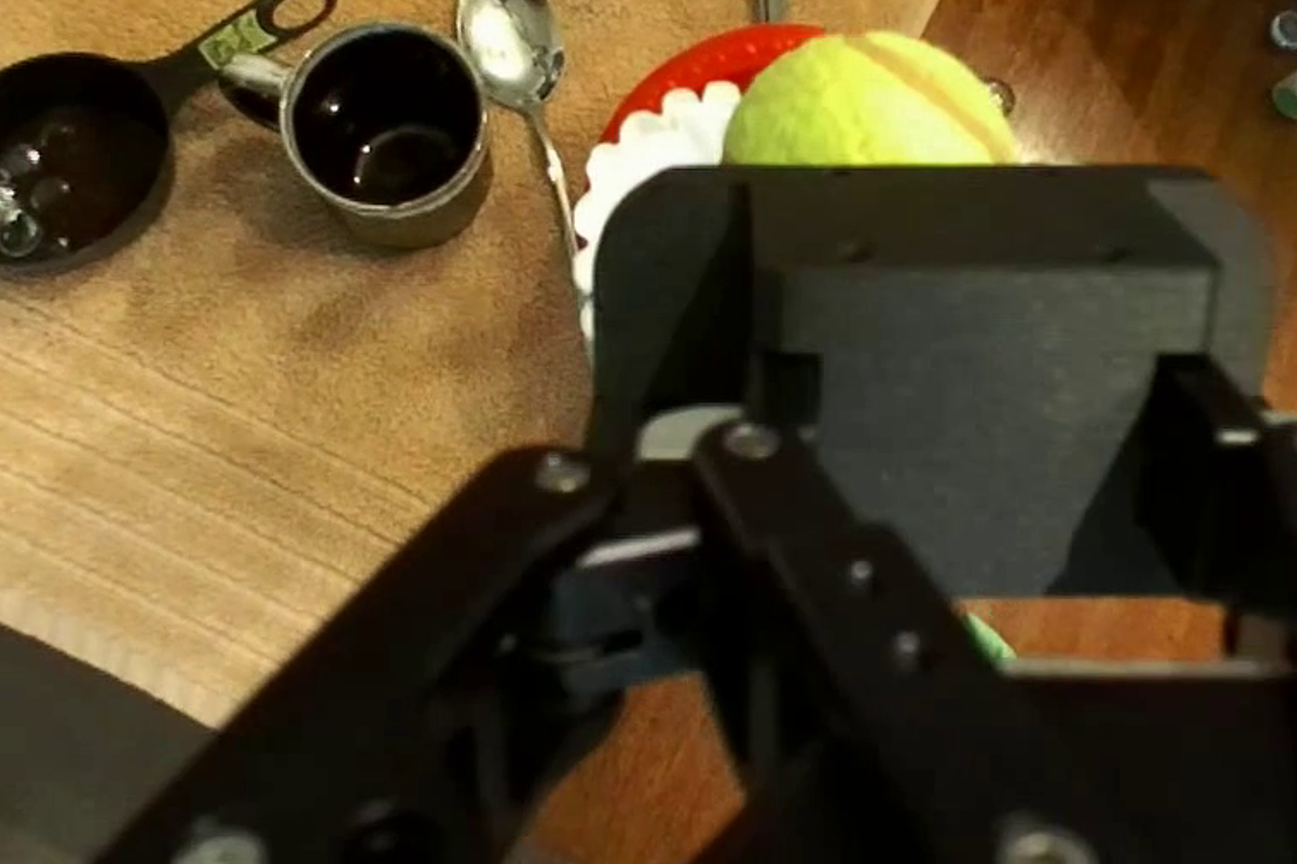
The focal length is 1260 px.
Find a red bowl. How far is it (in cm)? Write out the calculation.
Position in the image: (731, 52)
Endpoints: (620, 103), (820, 29)
Apparent span = sqrt((820 - 620)^2 + (103 - 29)^2) = 213 px
Real span: about 7.8 cm
Distance from the camera = focal length * real span / apparent span = 1260 * 7.8 / 213 = 46.1 cm
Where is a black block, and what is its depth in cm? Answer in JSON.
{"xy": [989, 333], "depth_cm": 14.5}
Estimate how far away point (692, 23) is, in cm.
57.0
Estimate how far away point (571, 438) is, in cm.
51.7
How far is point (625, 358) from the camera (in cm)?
16.1
